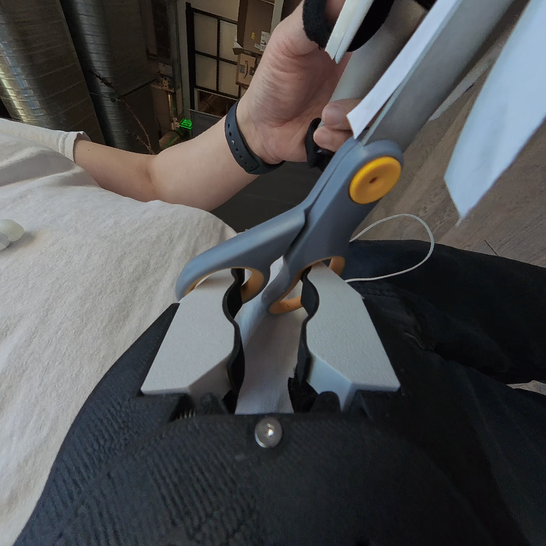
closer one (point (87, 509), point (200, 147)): point (87, 509)
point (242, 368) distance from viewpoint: 8 centimeters
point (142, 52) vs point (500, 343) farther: point (142, 52)
